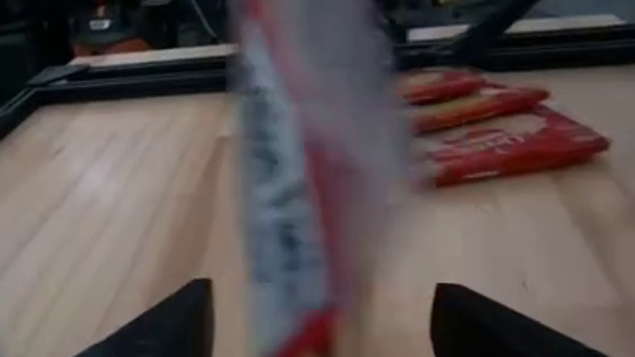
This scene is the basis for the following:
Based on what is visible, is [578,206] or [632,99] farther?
[632,99]

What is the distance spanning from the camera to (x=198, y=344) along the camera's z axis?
0.088 meters

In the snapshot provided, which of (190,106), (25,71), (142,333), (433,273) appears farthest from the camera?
(25,71)

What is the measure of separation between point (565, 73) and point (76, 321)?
0.554 metres

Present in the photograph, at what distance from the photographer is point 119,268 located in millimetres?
365

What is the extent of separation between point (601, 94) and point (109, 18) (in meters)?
2.616

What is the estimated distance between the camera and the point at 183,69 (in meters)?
0.690

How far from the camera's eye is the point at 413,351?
28.7cm

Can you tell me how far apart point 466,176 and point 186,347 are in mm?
367

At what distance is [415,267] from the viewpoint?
0.347 metres

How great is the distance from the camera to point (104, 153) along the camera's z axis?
0.530 meters

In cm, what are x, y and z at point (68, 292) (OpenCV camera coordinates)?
(-17.0, 7.7, 34.7)

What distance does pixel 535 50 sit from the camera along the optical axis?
2.038 feet

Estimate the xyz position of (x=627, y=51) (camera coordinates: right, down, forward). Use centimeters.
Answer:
(33.8, -13.7, 61.3)

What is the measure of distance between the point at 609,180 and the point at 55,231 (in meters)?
0.434

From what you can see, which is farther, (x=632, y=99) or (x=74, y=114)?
(x=74, y=114)

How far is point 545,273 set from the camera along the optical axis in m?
0.334

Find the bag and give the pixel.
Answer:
[295, 162]
